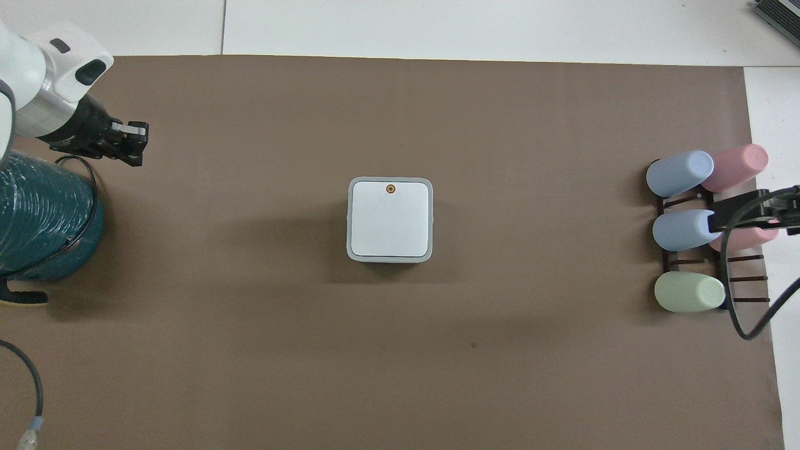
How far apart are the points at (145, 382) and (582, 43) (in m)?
1.144
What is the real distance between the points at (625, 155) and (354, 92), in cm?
59.0
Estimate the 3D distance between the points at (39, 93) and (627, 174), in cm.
95.7
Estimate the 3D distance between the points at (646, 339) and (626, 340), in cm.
4.1
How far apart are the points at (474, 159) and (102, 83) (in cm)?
81.8
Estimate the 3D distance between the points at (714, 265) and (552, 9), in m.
0.645
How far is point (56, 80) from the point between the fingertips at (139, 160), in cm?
22.1
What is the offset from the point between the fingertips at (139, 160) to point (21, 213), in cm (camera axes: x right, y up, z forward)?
-20.6, -7.9, 3.4
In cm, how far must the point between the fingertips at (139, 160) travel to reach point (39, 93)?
22.7
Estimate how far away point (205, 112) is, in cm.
91.0
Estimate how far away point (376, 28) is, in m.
0.943
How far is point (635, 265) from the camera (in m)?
0.876
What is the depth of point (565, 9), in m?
0.964
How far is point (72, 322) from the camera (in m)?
0.847
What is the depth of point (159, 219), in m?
0.874
